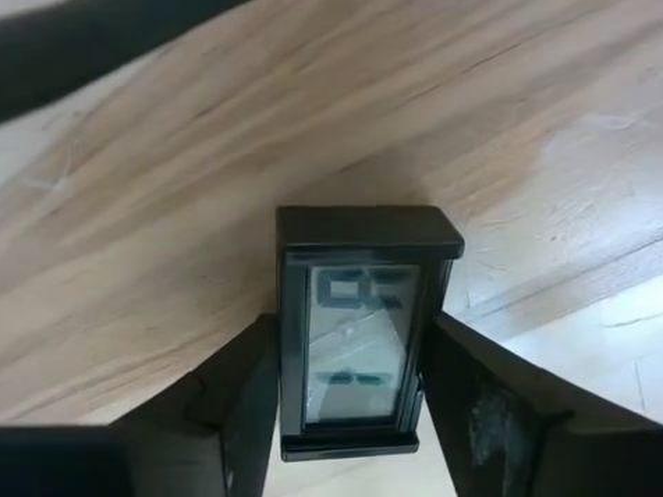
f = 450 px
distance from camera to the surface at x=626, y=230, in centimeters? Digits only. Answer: 11.0
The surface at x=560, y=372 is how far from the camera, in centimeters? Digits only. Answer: 13.3
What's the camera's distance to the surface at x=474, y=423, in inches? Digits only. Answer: 3.0
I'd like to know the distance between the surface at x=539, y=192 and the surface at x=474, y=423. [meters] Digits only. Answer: 0.053
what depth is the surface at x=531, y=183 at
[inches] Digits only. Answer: 3.9
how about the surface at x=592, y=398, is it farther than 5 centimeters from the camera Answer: Yes.
